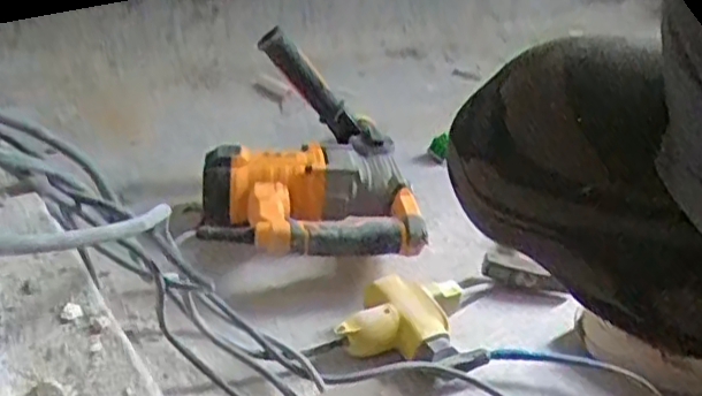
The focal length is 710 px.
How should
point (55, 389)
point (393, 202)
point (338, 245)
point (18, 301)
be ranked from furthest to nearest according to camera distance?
1. point (393, 202)
2. point (338, 245)
3. point (18, 301)
4. point (55, 389)

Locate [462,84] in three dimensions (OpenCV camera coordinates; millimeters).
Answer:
(232, -237, 1473)

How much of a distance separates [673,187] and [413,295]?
35.2 cm

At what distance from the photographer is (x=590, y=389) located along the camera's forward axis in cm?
64.9

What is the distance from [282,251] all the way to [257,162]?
0.106 m

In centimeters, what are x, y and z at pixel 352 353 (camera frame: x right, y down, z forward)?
(0.2, 14.2, 64.0)

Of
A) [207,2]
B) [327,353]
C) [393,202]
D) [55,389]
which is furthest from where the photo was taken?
[207,2]

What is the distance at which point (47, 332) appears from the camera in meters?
0.286

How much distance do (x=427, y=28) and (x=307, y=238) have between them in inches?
36.11

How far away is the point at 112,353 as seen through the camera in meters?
0.276

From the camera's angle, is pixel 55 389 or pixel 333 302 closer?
pixel 55 389

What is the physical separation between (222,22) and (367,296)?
73.8 centimetres

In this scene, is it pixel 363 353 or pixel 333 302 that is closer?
pixel 363 353

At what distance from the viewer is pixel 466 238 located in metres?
0.844

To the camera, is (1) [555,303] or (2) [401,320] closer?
(2) [401,320]

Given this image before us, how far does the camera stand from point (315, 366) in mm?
628

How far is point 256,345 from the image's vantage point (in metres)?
0.620

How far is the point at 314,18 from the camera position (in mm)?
1276

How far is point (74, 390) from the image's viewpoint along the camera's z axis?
26.1 centimetres

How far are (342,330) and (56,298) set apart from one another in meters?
0.365

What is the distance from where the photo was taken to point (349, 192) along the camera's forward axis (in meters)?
0.783

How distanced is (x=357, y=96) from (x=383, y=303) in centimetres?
66.5

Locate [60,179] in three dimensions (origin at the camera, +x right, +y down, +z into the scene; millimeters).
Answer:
(-164, -11, 398)
